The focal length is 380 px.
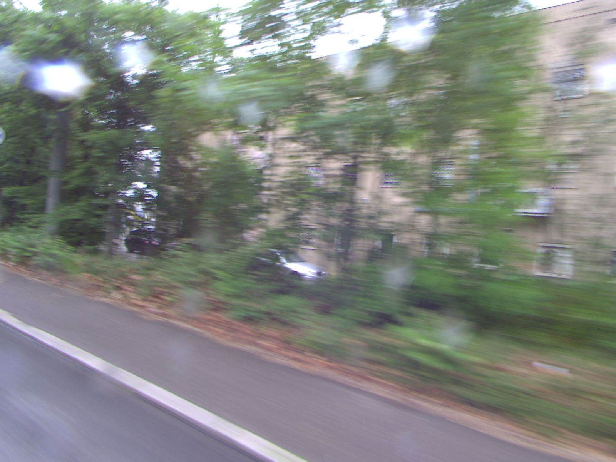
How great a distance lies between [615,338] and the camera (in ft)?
12.7

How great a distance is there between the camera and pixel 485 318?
190 inches

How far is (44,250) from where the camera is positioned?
789 cm

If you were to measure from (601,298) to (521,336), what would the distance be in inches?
44.7

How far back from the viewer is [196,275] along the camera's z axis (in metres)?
6.53

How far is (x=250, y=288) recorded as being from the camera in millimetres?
5697

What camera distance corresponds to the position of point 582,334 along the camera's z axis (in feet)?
14.3

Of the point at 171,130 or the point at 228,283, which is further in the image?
the point at 171,130

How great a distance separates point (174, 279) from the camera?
21.9 feet

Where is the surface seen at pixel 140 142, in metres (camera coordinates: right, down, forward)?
(-3.57, -1.81, 8.36)

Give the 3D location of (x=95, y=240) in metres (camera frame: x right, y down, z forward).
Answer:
(-6.14, 0.26, 11.33)

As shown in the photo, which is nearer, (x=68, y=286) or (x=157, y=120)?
(x=68, y=286)

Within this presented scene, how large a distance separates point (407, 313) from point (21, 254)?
827 cm

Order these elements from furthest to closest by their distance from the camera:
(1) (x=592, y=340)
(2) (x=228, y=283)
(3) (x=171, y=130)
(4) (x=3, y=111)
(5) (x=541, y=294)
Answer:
(4) (x=3, y=111), (3) (x=171, y=130), (2) (x=228, y=283), (5) (x=541, y=294), (1) (x=592, y=340)

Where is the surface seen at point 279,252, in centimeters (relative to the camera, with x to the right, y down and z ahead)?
(-52, 38, 692)

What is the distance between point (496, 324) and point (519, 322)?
0.98 feet

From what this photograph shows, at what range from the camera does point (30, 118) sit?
10.3 meters

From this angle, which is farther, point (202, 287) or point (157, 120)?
point (157, 120)

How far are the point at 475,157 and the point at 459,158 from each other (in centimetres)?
20

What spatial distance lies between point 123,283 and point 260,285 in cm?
256

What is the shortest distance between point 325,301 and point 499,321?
271 cm

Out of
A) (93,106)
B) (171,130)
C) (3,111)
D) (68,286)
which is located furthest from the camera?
(3,111)

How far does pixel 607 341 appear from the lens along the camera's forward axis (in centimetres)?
412
